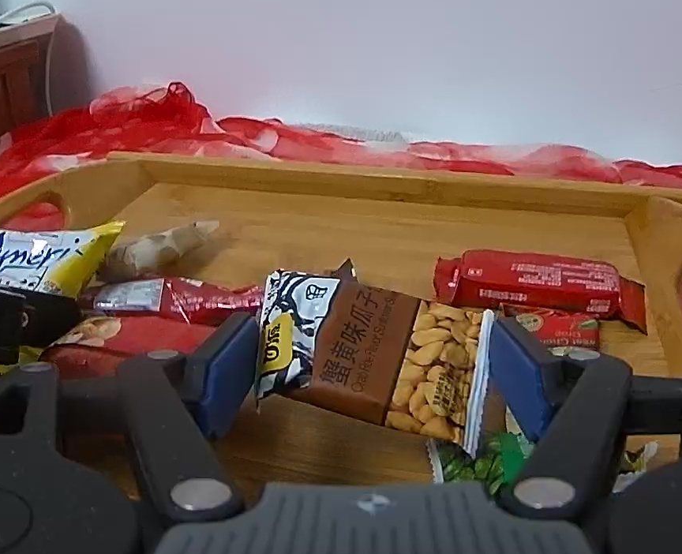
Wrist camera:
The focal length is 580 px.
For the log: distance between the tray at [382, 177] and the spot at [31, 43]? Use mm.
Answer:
~471mm
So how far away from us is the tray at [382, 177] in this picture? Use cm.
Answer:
34.0cm from the camera.
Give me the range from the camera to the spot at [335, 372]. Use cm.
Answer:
It's about 13.9cm away.
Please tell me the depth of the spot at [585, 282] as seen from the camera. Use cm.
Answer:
It's roughly 23.0cm from the lens.
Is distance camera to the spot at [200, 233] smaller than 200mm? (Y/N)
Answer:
N.
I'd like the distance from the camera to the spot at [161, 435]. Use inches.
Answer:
Close to 2.9in.
